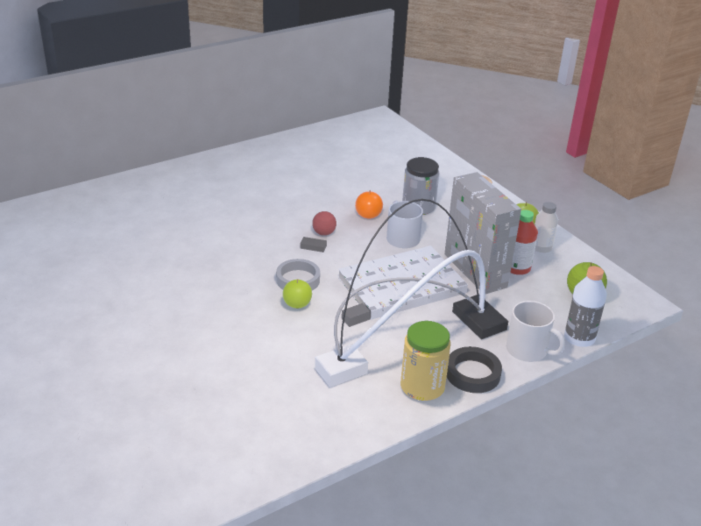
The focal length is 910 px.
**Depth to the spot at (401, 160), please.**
2.42 m.

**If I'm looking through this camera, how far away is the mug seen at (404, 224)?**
2.05 m.

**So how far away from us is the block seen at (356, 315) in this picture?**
1.84 m.

